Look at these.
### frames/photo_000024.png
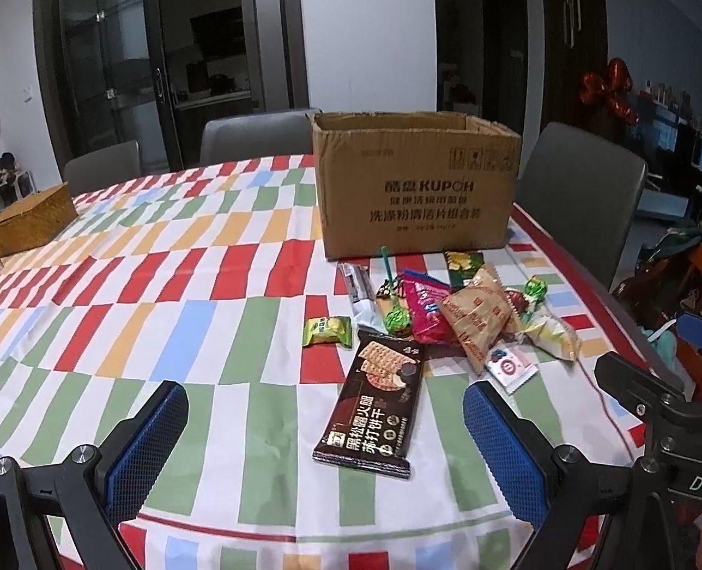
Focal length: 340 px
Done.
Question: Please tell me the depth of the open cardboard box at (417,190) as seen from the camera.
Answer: About 34.3 cm.

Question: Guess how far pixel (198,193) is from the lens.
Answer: About 61.2 cm.

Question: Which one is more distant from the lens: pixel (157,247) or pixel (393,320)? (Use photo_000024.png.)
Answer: Pixel (157,247).

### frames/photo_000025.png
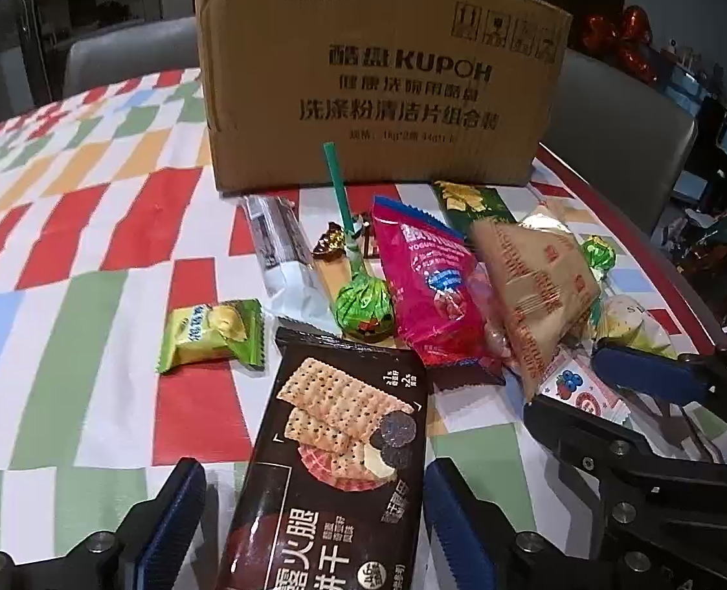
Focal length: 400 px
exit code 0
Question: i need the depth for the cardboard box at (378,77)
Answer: About 20.7 cm.

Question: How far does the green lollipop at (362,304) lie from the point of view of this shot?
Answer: About 15.3 cm.

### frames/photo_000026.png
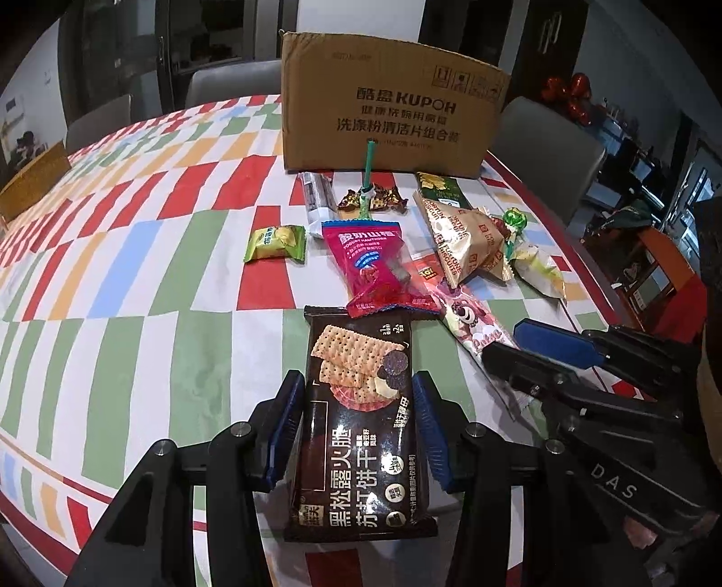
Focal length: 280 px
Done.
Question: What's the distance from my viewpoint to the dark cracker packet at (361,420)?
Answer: About 10.8 cm.

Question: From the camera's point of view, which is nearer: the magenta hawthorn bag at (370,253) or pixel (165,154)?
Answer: The magenta hawthorn bag at (370,253).

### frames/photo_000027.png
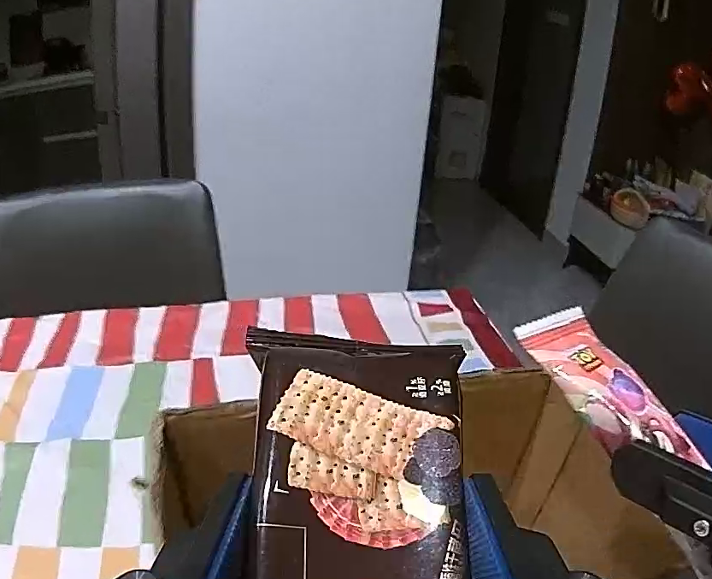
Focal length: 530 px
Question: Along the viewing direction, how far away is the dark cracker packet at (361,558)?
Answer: About 9.7 cm.

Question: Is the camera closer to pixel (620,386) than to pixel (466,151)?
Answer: Yes.

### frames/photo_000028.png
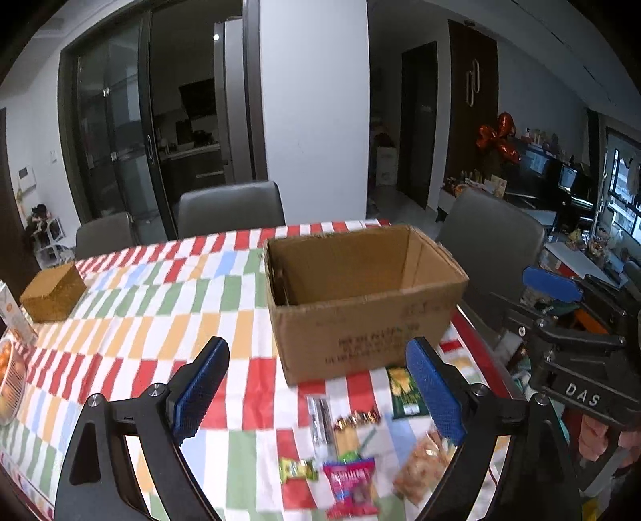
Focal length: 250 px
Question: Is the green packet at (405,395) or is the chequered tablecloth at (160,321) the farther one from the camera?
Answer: The chequered tablecloth.

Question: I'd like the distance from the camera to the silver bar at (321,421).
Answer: About 25.7 cm.

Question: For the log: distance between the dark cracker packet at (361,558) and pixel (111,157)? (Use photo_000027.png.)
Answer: About 160.9 cm.

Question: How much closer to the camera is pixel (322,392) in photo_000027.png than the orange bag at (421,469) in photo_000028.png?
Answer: 5.1 cm.

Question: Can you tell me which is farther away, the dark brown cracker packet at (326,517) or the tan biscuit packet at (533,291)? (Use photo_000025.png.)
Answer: The tan biscuit packet.

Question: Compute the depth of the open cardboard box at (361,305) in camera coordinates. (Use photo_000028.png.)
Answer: About 23.4 cm.

